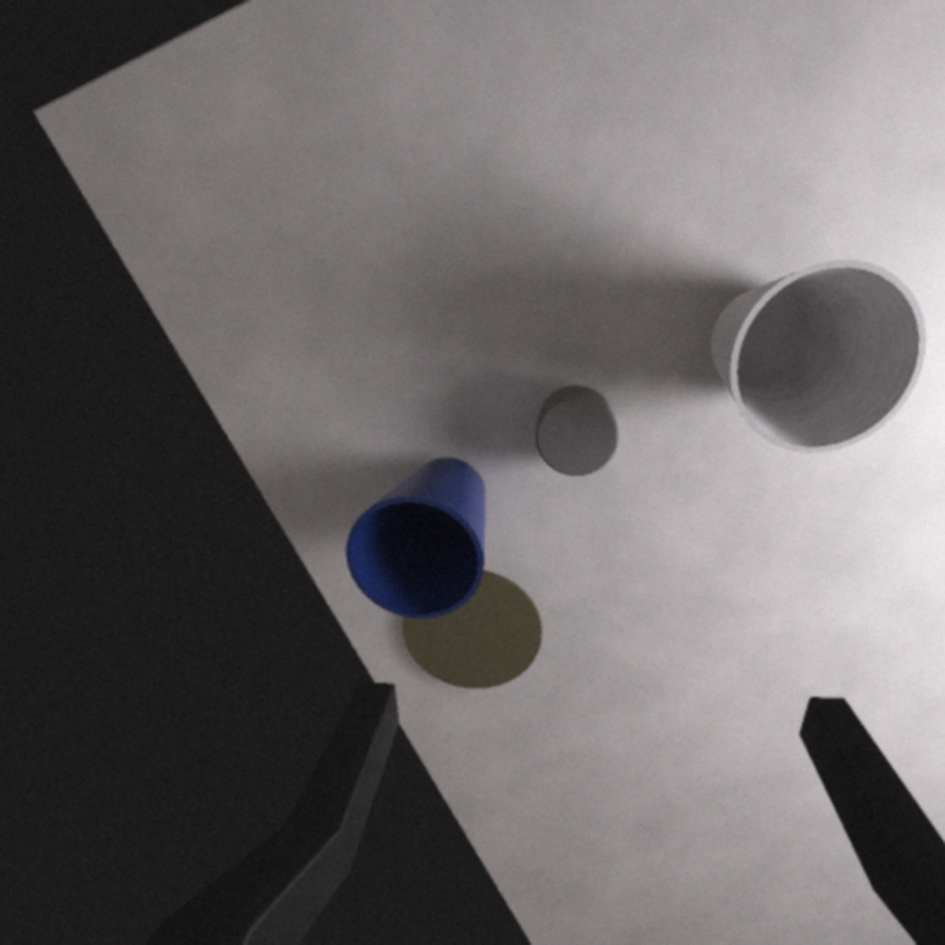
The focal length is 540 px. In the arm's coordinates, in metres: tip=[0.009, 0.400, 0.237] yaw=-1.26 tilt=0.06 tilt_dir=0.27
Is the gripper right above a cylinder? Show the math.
Cylinder: pixel (576, 431)
Spot straight below the gripper: (572, 422)
Gap right in the image ≈ 0.003 m
Gap up in the image ≈ -0.005 m
Image right, in the arm's axes = (cos(yaw), sin(yaw)) = (cos(-1.26), sin(-1.26)) = (0.306, -0.952)
Image up, in the arm's axes = (-sin(yaw), cos(yaw)) = (0.952, 0.306)
Move = gap right × image right + gap up × image up = 0.003 × (0.306, -0.952) + (-0.005) × (0.952, 0.306) = (-0.004, -0.004) m
Goal = tip + move = (0.009, 0.400) + (-0.004, -0.004) = (0.005, 0.396) m
Length of the move = √((-0.004)² + (-0.004)²) = 0.006 m
Lined up (within 0.02 m)? 0.006 < 0.02, so yes
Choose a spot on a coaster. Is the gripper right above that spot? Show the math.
Coaster: pixel (478, 637)
Spot straight below the gripper: (572, 422)
Gap right in the image ≈ -0.062 m
Gap up in the image ≈ -0.170 m
Image right, in the arm's axes = (cos(yaw), sin(yaw)) = (cos(-1.26), sin(-1.26)) = (0.306, -0.952)
Image up, in the arm's axes = (-sin(yaw), cos(yaw)) = (0.952, 0.306)
Move = gap right × image right + gap up × image up = -0.062 × (0.306, -0.952) + (-0.170) × (0.952, 0.306) = (-0.181, 0.007) m
Goal = tip + move = (0.009, 0.400) + (-0.181, 0.007) = (-0.172, 0.407) m
Length of the move = √((-0.181)² + 0.007²) = 0.181 m
Lined up (within 0.02 m)? 0.181 ≥ 0.02, so no
